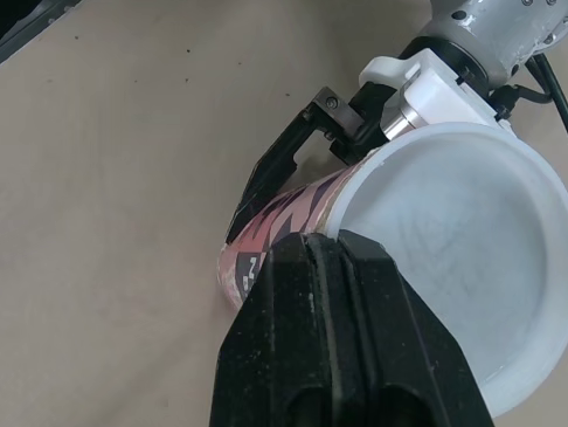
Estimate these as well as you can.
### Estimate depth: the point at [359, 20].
0.266 m

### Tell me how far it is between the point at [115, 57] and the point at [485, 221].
0.195 m

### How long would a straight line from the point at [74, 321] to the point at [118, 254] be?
0.037 m

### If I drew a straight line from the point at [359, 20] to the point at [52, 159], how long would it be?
0.184 m

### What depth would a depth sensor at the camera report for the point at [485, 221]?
0.112 m

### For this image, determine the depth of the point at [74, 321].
0.217 m

